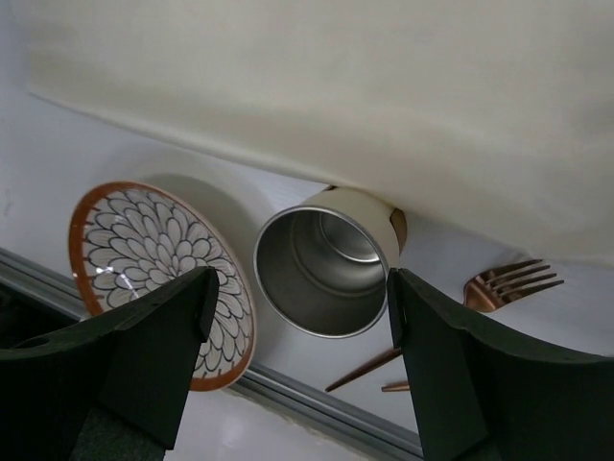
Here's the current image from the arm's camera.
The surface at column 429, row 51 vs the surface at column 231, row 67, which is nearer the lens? The surface at column 429, row 51.
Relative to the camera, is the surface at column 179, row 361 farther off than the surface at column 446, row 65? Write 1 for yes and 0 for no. 0
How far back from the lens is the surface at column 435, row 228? About 24.8 cm.
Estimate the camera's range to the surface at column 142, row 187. About 28.9 cm.
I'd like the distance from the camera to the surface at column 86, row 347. About 7.3 cm.
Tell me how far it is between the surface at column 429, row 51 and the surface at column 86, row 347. About 21.2 cm.
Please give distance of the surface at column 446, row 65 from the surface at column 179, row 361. About 19.7 cm.
